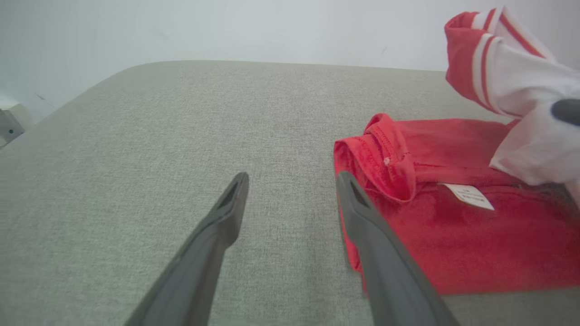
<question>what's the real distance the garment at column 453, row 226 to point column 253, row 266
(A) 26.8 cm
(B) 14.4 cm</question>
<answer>B</answer>
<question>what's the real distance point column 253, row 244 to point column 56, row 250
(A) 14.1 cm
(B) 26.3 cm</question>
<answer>A</answer>
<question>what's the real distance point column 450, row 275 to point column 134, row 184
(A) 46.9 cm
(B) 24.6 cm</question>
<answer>B</answer>
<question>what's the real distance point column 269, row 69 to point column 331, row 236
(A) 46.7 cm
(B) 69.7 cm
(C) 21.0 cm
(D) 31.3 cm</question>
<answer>D</answer>
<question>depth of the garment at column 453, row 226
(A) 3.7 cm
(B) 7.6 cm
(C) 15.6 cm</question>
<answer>C</answer>
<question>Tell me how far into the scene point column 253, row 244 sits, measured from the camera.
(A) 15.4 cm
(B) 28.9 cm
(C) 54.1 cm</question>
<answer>A</answer>
